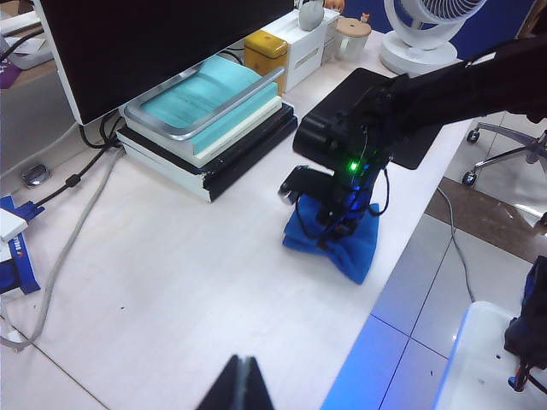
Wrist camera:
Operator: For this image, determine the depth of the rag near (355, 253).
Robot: 23.3 inches.
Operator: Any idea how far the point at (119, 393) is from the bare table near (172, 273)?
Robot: 6.8 inches.
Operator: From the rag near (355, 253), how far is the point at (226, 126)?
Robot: 12.7 inches.
